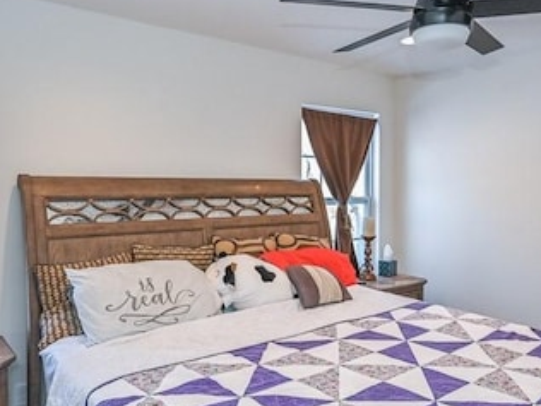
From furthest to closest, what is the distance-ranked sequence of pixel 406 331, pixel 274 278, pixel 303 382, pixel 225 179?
pixel 225 179 → pixel 274 278 → pixel 406 331 → pixel 303 382

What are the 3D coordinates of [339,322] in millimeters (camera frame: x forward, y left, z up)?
(2719, -371, -630)

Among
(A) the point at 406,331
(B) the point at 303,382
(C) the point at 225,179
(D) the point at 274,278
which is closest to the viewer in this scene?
(B) the point at 303,382

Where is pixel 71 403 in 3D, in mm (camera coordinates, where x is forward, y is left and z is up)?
(2042, 757, -767)

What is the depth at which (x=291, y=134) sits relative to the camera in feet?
13.5

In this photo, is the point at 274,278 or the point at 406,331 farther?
the point at 274,278

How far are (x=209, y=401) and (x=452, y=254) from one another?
3.20 meters

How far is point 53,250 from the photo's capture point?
9.42 ft

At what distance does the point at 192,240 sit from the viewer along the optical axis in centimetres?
334

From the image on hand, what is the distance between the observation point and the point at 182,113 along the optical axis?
3544 mm

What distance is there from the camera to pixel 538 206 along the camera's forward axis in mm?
3820

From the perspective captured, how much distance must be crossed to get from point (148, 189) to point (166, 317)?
3.12 ft

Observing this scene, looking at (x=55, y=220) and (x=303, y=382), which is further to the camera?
(x=55, y=220)

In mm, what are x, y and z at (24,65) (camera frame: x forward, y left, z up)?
(2970, 1355, 760)

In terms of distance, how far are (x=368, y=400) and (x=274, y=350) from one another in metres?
0.62

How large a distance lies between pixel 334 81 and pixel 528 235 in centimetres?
198

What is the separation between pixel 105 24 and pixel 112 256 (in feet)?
4.60

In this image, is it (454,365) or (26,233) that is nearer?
(454,365)

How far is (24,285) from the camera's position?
2978mm

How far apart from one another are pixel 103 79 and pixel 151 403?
213 cm

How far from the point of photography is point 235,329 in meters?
2.54

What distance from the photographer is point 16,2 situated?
9.63 feet

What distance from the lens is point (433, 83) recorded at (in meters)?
4.54
